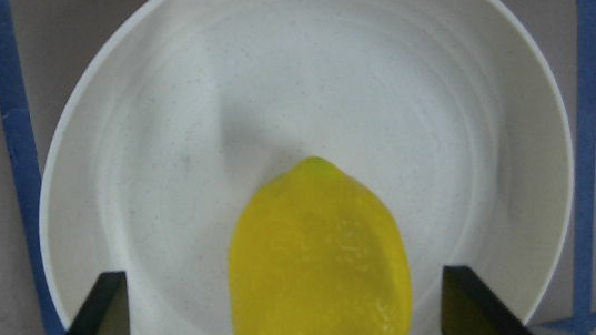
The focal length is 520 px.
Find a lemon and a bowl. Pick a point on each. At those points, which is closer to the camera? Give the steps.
Lemon: pixel (321, 277), depth ≈ 15.1 cm
Bowl: pixel (355, 52), depth ≈ 20.0 cm
Comparison: 15.1 < 20.0
Answer: lemon
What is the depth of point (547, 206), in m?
0.203
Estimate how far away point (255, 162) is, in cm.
20.3
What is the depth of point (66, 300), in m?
0.178
